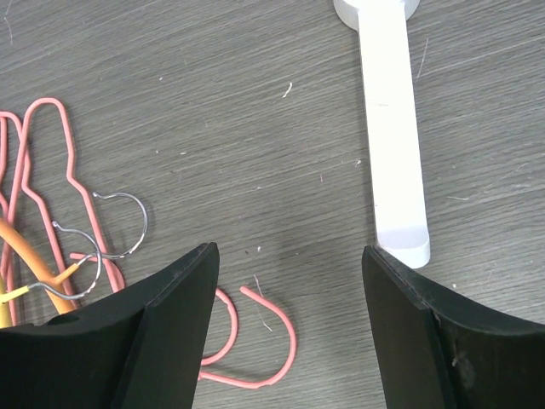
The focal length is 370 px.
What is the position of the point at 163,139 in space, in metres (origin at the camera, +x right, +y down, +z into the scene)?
(-0.081, -0.048, 0.280)

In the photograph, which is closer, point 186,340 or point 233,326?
point 186,340

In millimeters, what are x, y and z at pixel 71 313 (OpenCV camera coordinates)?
(-43, 24, 82)

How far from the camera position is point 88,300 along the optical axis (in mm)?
277

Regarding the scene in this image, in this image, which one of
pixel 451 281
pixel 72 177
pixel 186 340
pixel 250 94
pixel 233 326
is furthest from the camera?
pixel 72 177

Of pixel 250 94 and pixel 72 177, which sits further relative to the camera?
pixel 72 177

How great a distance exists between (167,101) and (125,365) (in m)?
0.243

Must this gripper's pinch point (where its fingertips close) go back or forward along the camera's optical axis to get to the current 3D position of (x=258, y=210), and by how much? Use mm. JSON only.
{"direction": "forward", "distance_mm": 103}

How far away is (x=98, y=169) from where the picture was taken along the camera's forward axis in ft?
0.956

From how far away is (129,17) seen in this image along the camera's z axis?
0.305 m

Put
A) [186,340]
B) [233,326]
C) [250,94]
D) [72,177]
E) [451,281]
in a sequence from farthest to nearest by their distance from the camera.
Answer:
[72,177] > [250,94] > [233,326] > [451,281] > [186,340]

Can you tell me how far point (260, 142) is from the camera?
0.259 m

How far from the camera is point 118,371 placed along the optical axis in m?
0.069

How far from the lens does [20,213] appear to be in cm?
30.4

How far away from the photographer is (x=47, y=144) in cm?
30.8

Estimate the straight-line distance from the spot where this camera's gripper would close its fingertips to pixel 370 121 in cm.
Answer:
11.3

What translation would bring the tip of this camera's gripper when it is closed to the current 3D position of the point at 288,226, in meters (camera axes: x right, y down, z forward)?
(0.004, -0.005, 0.096)

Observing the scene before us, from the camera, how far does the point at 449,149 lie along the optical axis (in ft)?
0.737

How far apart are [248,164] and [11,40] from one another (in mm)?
251

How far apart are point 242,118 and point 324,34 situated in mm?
82

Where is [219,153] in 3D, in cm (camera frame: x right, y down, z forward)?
(-3.7, -3.6, 26.6)

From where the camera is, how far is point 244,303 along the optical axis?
245 mm

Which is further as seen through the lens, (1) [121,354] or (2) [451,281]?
(2) [451,281]

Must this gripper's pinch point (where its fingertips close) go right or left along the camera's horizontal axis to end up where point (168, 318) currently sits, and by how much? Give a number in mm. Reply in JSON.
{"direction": "left", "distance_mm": 33}

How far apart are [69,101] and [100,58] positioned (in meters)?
0.044

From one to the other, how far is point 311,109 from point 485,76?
0.113 metres

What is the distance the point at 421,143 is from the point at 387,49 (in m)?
0.062
